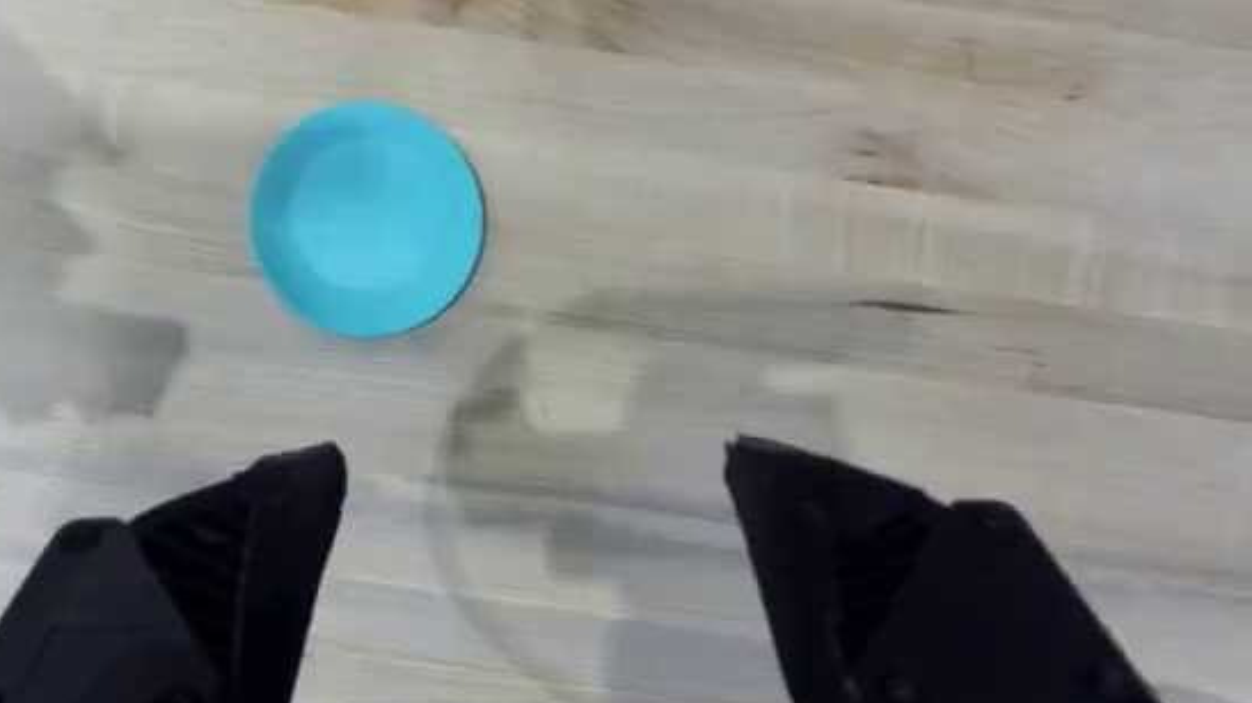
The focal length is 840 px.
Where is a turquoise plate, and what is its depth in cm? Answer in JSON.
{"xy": [365, 200], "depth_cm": 41.3}
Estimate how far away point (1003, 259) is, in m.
0.42
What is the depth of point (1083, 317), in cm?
42.2
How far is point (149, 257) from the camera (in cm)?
42.0
